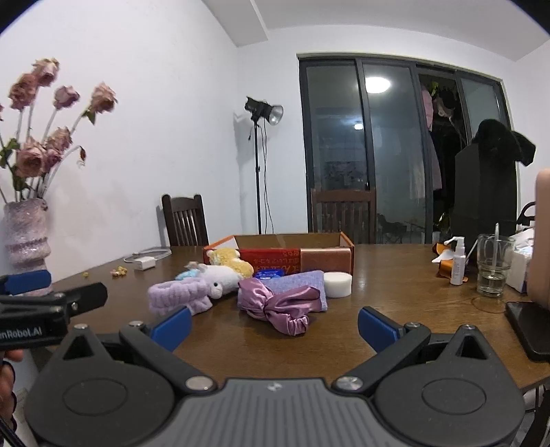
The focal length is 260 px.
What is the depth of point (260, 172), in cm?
215.4
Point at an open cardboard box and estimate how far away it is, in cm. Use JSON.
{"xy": [292, 241], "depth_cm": 74.2}
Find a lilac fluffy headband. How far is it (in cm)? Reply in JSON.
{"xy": [179, 296], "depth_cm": 35.2}
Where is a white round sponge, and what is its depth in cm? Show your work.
Position in the image: (338, 284)
Edges: (323, 285), (351, 285)
Size in the image = 351 - 323 = 28 px
Real size ≈ 5.0 cm
Distance = focal length · real size / size in the image = 260 · 5.0 / 28 = 46.4 cm
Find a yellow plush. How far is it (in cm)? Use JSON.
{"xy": [230, 261], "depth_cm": 47.2}
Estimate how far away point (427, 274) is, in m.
0.505
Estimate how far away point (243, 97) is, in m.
2.089
